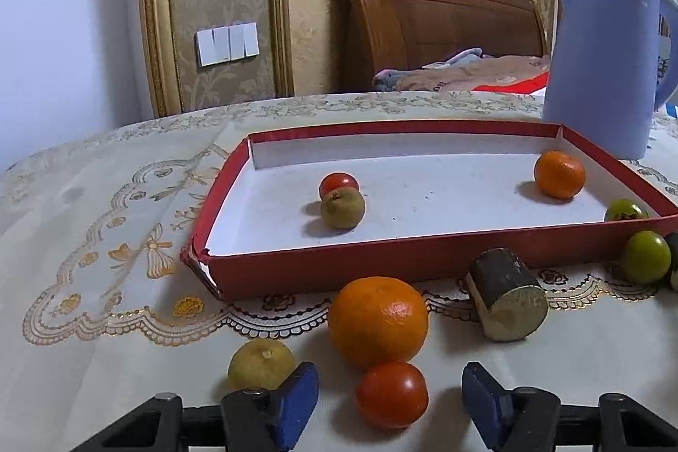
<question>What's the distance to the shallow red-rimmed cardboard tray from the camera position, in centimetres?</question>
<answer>32.0 cm</answer>
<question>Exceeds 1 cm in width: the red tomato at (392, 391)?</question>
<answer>yes</answer>
